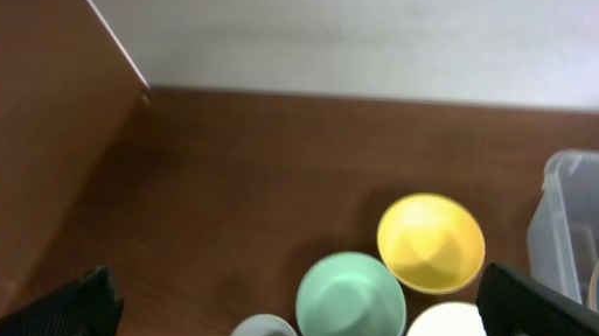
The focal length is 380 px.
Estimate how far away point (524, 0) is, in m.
0.45
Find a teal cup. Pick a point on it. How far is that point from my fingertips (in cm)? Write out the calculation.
Where the fingertips would meet: at (298, 285), depth ≈ 9.5 cm
Teal cup: at (349, 296), depth ≈ 46.4 cm
Forward = object depth − fingertip depth = 46.4 − 9.5 = 36.9 cm
Right of the fingertips ≈ 5.8 cm
Down from the fingertips ≈ 14.5 cm
Distance = √(forward² + right² + down²) = √(36.9² + 5.8² + 14.5²) = 40.1 cm
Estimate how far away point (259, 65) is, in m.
0.65
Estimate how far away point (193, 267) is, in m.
0.52
